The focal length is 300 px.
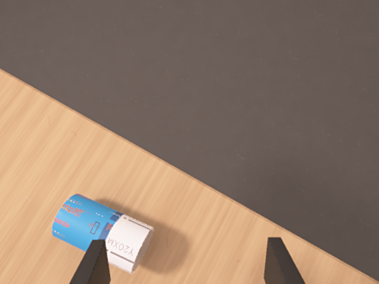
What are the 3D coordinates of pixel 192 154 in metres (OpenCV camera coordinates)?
(0.013, 0.048, 1.150)

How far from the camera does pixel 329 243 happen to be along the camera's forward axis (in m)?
1.04

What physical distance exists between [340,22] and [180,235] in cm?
138.5

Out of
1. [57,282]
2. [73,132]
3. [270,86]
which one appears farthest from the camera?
[270,86]

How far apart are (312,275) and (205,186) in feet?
0.33

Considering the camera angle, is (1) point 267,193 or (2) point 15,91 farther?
(1) point 267,193

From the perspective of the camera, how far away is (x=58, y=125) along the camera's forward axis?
9.82 inches

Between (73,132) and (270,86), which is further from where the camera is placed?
(270,86)

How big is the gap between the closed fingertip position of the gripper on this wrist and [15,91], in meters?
0.22

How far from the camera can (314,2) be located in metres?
1.32

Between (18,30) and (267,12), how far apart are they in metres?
1.12

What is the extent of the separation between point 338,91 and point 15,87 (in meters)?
1.21

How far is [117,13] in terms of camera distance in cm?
134.0

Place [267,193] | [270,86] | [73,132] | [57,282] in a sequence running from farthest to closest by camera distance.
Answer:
[270,86] > [267,193] > [73,132] > [57,282]

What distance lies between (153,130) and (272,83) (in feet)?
1.73

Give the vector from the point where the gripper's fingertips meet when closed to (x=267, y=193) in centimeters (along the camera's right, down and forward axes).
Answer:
(28.9, 13.8, 96.5)

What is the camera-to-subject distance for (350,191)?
3.573 feet

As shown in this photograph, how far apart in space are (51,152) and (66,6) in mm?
1362

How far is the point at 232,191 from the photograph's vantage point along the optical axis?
3.627ft

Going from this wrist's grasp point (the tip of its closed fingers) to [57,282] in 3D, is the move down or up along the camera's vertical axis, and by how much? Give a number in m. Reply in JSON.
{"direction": "down", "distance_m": 0.050}

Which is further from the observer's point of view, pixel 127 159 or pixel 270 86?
pixel 270 86

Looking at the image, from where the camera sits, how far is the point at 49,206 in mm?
231

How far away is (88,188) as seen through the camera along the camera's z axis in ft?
0.77

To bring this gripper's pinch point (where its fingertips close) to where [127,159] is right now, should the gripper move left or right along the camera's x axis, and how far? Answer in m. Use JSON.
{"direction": "left", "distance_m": 0.050}

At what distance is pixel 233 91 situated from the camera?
121.4cm

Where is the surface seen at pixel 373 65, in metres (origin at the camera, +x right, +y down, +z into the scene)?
(0.762, -0.317, 1.223)

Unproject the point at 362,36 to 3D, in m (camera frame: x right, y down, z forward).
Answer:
(0.739, -0.454, 1.262)
